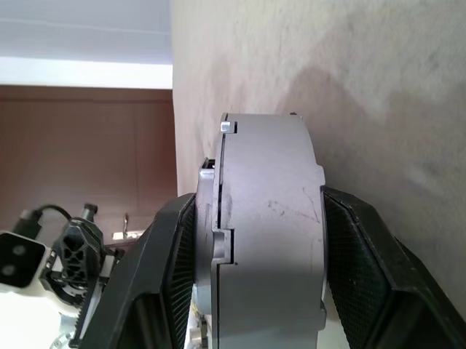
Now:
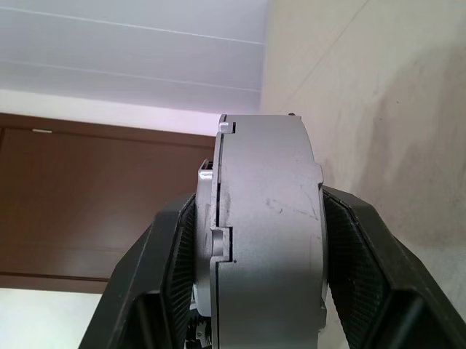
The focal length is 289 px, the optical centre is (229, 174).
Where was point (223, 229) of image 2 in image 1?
moved
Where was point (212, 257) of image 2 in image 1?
moved
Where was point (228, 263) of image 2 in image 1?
moved
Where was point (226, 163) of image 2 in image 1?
moved
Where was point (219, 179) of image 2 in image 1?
moved
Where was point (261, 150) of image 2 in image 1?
moved
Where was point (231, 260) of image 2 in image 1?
moved
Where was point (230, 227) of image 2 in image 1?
moved
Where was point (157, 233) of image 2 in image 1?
on the gripper
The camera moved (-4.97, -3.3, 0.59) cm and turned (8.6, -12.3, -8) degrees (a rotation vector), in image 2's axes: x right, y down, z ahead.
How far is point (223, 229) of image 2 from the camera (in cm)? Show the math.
Same point in image 1: it moved, so can't triangulate
Depth by eye ≈ 7.5 cm
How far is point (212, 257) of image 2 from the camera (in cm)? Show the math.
Same point in image 1: it moved, so can't triangulate
Depth by eye ≈ 7.4 cm
